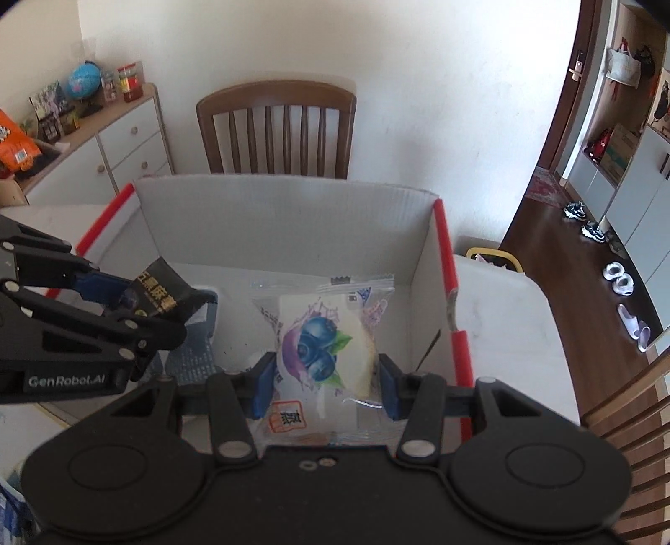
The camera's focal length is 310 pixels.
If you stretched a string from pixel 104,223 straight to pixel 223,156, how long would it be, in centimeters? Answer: approximately 77.0 cm
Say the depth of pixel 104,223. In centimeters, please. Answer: approximately 21.2 cm
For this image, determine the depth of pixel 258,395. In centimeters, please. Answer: approximately 10.4 cm
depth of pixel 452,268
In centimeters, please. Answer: approximately 18.4 cm
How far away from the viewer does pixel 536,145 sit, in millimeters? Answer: approximately 754 mm
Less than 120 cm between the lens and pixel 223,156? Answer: yes
